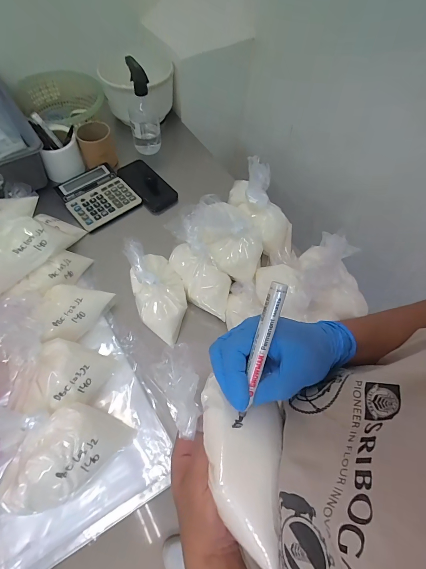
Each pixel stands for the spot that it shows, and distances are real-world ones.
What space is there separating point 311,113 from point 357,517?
2.725 feet

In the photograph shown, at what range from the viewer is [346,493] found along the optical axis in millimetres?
224

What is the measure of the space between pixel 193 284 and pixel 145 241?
0.207m

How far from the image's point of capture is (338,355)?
12.33 inches

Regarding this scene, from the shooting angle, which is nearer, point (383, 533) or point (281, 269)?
point (383, 533)

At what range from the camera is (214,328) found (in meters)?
0.615

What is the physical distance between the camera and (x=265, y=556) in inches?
10.32

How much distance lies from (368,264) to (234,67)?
0.627 metres

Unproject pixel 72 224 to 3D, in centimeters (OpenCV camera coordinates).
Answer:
(-32.2, -13.8, 68.0)

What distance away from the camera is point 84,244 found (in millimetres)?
657

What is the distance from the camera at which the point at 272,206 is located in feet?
1.987

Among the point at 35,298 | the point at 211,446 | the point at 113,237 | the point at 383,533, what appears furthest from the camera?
the point at 113,237

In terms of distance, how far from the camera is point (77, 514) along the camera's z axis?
1.364ft

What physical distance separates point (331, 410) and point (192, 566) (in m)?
0.194

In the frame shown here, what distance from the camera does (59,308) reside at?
501 mm

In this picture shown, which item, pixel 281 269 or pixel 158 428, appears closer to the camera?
pixel 158 428

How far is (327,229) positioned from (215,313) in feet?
1.656

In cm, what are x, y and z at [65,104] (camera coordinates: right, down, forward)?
(-46.5, -56.8, 93.6)

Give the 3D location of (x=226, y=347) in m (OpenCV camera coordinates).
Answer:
(0.012, 0.059, 0.287)

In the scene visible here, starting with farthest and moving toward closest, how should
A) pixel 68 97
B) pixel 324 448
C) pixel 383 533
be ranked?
pixel 68 97 > pixel 324 448 > pixel 383 533

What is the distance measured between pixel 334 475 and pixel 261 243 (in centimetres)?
42.0

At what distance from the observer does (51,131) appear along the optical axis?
733 millimetres

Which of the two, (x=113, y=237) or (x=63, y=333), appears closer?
(x=63, y=333)
